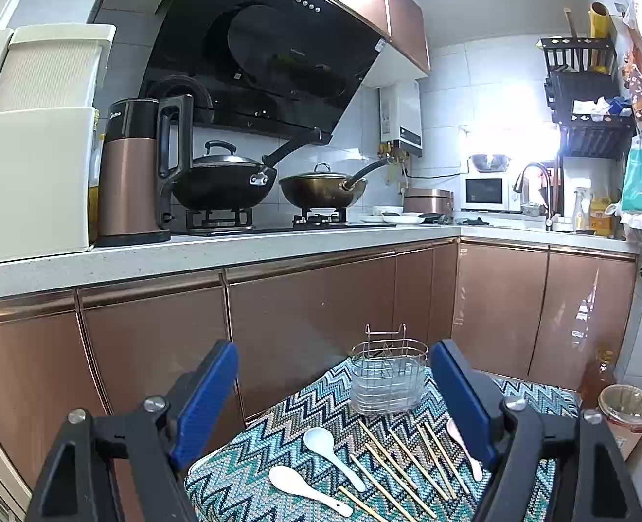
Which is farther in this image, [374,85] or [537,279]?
[374,85]

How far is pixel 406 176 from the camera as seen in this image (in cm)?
199.4

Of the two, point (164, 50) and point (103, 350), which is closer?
point (103, 350)

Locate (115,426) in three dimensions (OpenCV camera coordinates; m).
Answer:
(-0.065, 0.052, 0.066)

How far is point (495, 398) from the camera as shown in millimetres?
78

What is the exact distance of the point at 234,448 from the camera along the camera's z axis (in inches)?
16.50

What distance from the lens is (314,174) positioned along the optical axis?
959mm

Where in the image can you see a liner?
[627,413]

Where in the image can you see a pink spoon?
[464, 447]

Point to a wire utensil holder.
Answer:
(389,379)

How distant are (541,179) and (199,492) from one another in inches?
78.30

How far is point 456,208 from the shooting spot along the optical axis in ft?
5.944

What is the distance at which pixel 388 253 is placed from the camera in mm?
869

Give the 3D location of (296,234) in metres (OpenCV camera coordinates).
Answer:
(-0.050, -0.054, 0.615)

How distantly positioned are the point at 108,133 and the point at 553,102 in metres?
1.640

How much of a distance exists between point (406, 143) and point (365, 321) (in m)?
1.319

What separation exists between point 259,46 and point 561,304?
1.519 meters

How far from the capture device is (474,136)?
5.472ft

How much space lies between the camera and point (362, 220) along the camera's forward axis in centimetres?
147.3

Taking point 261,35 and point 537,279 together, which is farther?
point 537,279

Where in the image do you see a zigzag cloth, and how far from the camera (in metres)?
[272, 508], 0.298 metres
